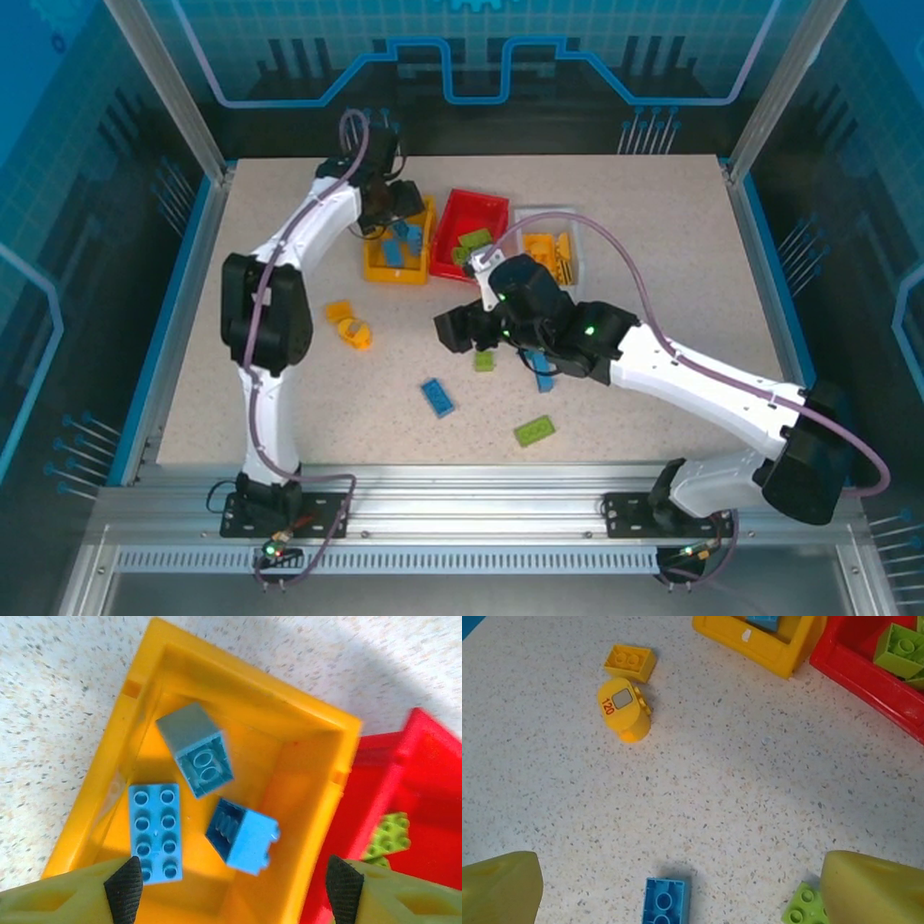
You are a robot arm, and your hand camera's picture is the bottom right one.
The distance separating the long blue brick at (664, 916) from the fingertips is 8.4 in.
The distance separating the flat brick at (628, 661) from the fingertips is 12.9 in.
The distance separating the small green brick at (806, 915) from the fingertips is 8.1 in.
